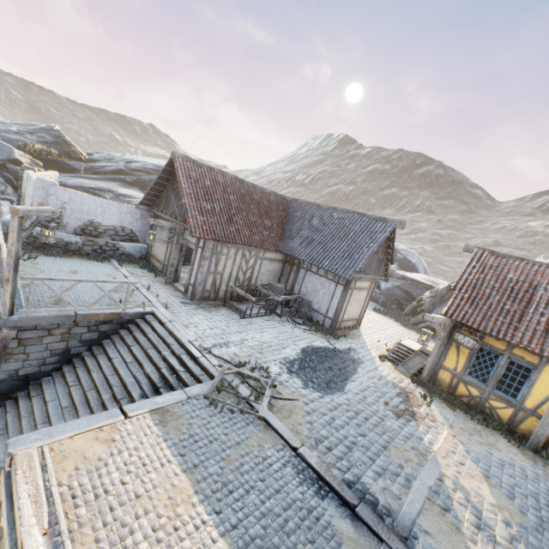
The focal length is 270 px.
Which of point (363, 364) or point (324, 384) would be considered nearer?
point (324, 384)

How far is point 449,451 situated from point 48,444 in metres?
9.17

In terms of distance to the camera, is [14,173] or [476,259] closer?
[476,259]

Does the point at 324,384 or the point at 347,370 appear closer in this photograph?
the point at 324,384

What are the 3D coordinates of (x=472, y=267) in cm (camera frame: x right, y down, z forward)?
(801, -30, 1112)

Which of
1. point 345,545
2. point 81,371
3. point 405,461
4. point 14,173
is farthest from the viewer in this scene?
point 14,173

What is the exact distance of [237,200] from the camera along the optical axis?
46.0 ft

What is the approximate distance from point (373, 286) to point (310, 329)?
4723 mm

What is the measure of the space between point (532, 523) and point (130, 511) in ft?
26.5

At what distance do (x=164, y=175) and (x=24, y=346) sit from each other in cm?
879

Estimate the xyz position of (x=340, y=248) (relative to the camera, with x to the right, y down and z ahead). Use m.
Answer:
(3.24, -1.27, 13.38)

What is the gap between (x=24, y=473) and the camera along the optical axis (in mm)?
4059

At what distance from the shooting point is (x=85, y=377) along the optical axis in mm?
8398

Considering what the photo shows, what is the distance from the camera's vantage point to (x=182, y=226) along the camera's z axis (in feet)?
41.2

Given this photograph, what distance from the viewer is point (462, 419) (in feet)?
30.2

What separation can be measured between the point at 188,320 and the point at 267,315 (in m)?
4.08

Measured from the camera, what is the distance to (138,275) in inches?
530

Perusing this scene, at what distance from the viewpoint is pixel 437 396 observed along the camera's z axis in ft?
33.6

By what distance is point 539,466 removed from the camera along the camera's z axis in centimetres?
797

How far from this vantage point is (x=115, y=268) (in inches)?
533

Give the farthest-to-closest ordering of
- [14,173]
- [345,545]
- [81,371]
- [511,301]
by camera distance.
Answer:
[14,173], [511,301], [81,371], [345,545]

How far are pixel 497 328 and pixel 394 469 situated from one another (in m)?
6.39

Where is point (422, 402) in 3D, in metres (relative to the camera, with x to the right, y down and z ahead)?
(5.14, 4.46, 9.54)
